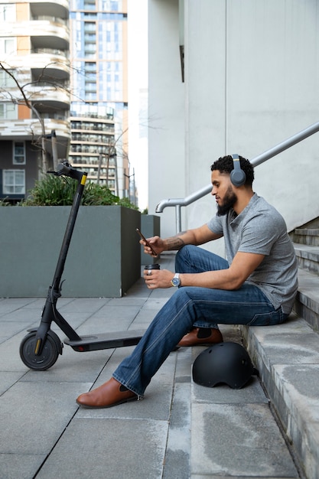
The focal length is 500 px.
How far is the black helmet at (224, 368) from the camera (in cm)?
287.9
